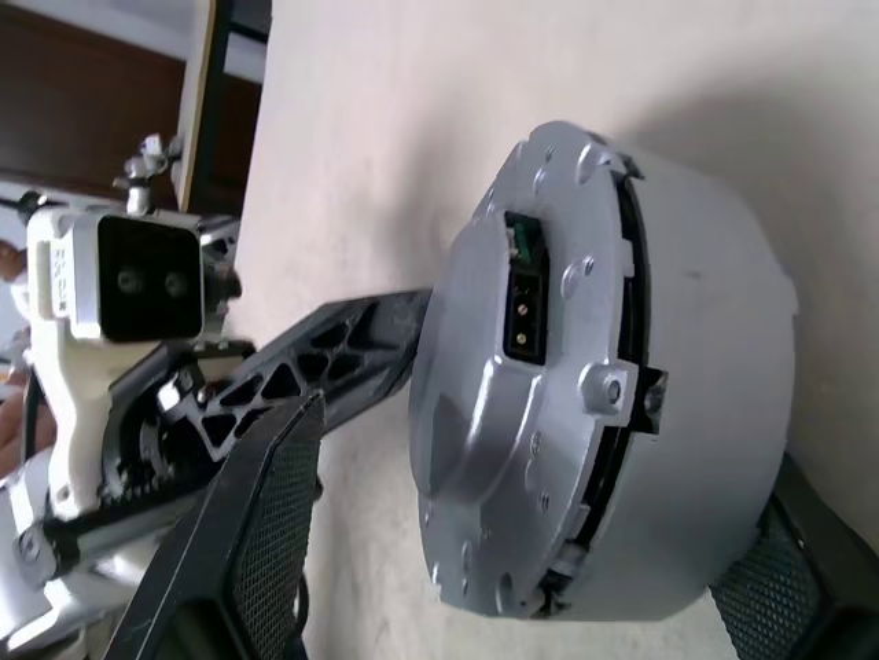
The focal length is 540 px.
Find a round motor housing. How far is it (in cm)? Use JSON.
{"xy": [602, 377], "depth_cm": 6.7}
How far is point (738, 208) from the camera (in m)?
0.081
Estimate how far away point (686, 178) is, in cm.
8.2
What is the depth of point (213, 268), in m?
0.189
